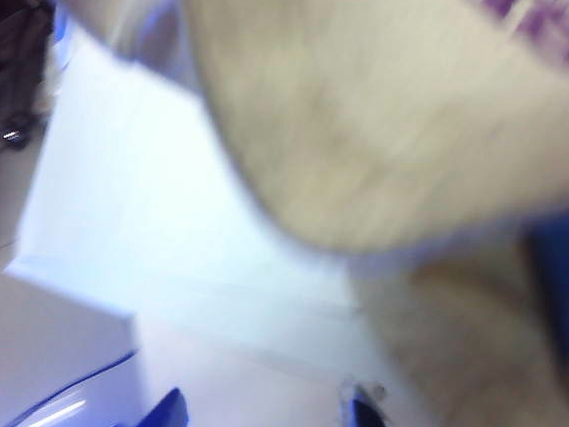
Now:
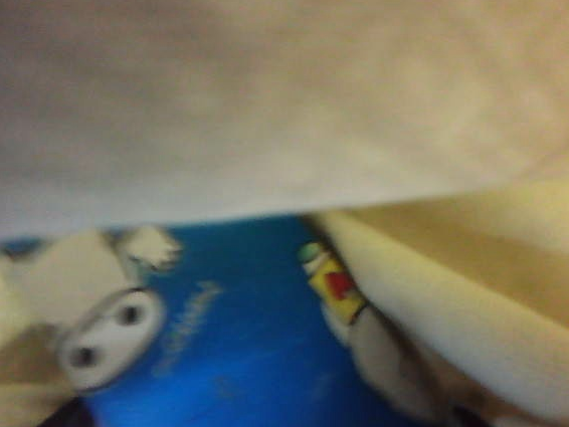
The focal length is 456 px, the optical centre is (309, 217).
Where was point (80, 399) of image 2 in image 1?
on the gripper
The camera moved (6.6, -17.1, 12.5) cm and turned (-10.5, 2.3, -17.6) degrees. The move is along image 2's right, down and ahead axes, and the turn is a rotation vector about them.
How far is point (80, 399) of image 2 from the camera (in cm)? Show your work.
Match in image 1: it moves with the camera, so can't triangulate
Depth ≈ 8.9 cm
